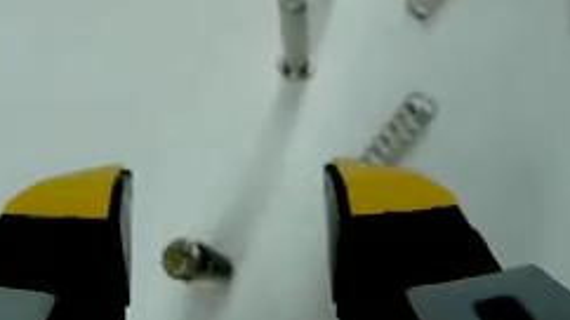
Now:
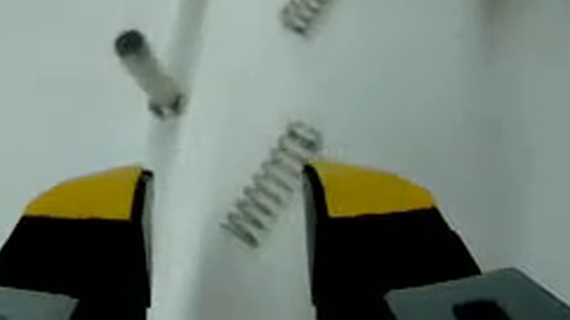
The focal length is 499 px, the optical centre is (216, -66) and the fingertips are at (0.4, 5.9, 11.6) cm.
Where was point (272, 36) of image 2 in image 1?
[396, 18]
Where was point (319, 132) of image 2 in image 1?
[435, 105]
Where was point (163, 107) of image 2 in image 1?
[293, 70]
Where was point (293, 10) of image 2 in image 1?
out of view
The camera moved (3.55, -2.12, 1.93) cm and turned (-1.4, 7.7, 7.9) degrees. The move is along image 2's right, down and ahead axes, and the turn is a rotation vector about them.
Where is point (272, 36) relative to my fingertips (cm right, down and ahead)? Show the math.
Same point in image 1: (396, 18)
Lens distortion: too large to triangulate
Depth by eye ≈ 22.6 cm
Right of the camera = (x - centre x) × depth / focal length = (272 - 216) × 22.6 / 499 = 2.5 cm
Down from the camera = (y - centre y) × depth / focal length = (36 - (-66)) × 22.6 / 499 = 4.6 cm
From the fingertips = (right, down, depth) - fingertips = (2.5, 4.6, 22.6) - (0.4, 5.9, 11.6) = (2.1, -1.3, 11.0) cm
Between the fingers? no
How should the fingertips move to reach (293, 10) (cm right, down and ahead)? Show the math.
Same point in image 1: out of view, so can't triangulate
Depth by eye ≈ 22.5 cm
Right of the camera = (x - centre x) × depth / focal length = (293 - 216) × 22.5 / 499 = 3.5 cm
Down from the camera = (y - centre y) × depth / focal length = (10 - (-66)) × 22.5 / 499 = 3.4 cm
From the fingertips = (right, down, depth) - fingertips = (3.5, 3.4, 22.5) - (0.4, 5.9, 11.6) = (3.1, -2.5, 10.9) cm
Between the fingers? no
